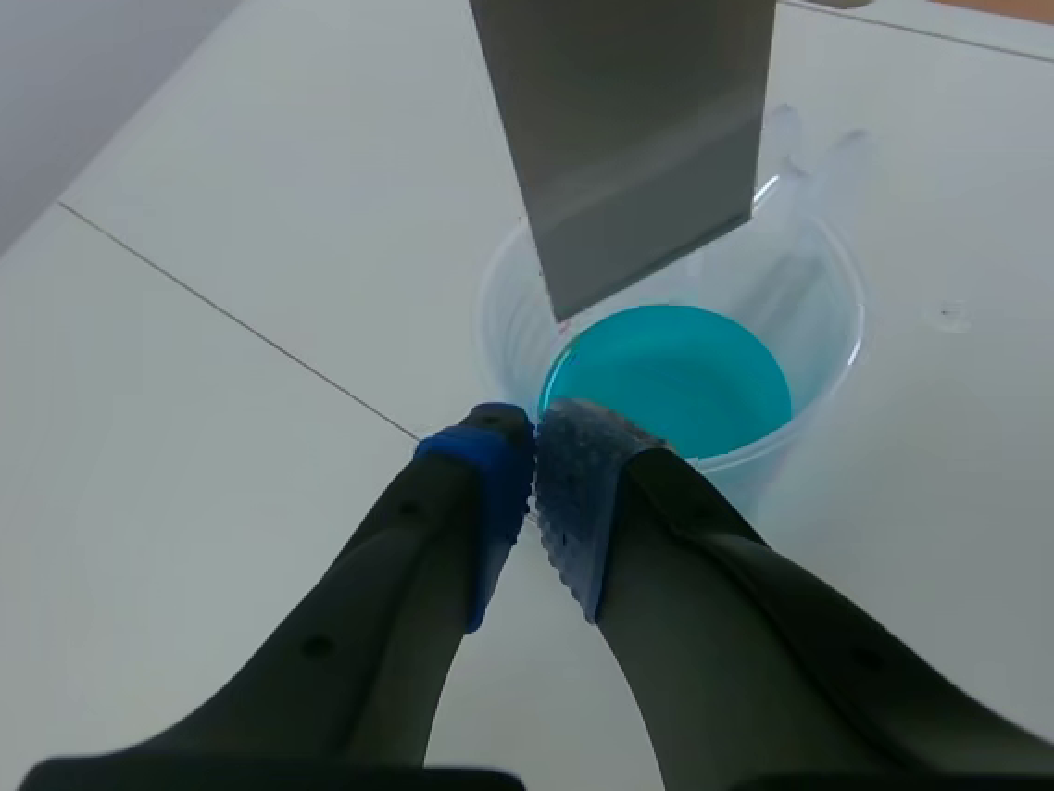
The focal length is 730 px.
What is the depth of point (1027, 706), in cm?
19.6
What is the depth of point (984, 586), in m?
0.21
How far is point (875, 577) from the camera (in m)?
0.22
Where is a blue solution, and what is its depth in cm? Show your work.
Location: (680, 371)
Endpoints: (567, 345), (791, 412)
Size in pixels = sqrt((791 - 567)^2 + (412 - 345)^2) = 234 px
Actual size ≈ 7.5 cm
Distance from the camera = focal length * actual size / size in pixels = 730 * 7.5 / 234 = 23.4 cm
